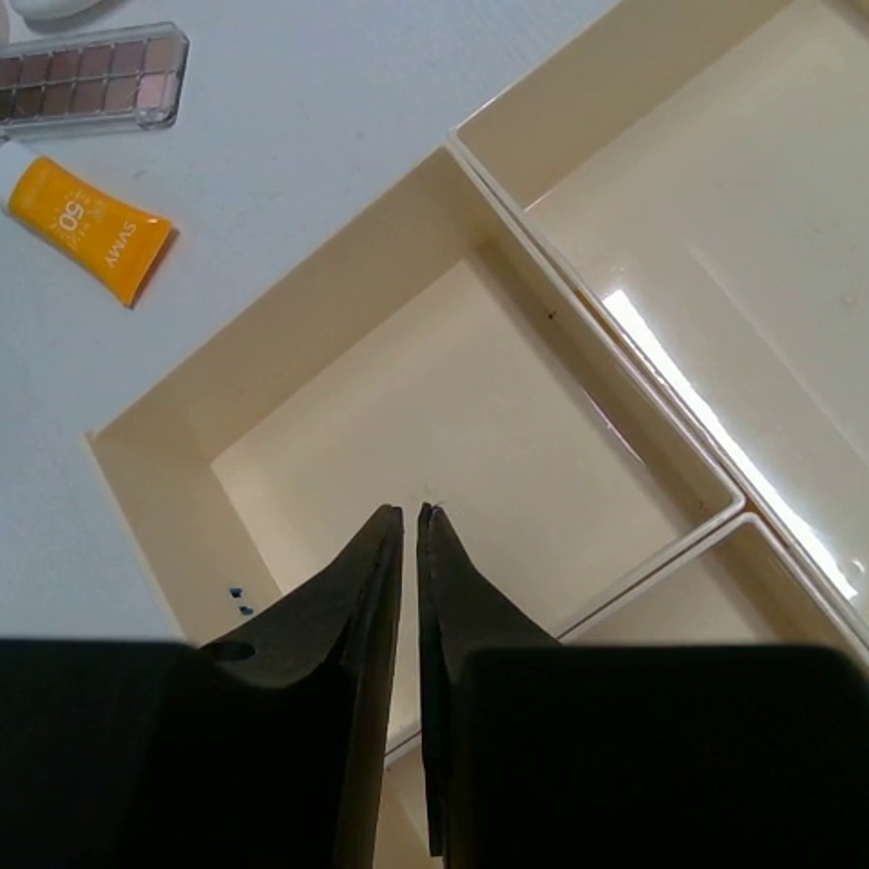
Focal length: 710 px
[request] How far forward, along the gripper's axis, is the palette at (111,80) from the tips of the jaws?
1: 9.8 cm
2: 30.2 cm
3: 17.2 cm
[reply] 2
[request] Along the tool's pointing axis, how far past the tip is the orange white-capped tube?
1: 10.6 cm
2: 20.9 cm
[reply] 2
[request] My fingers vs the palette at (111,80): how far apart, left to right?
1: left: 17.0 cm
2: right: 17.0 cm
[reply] 1
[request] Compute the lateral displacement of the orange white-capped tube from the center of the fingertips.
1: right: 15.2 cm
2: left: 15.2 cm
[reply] 2
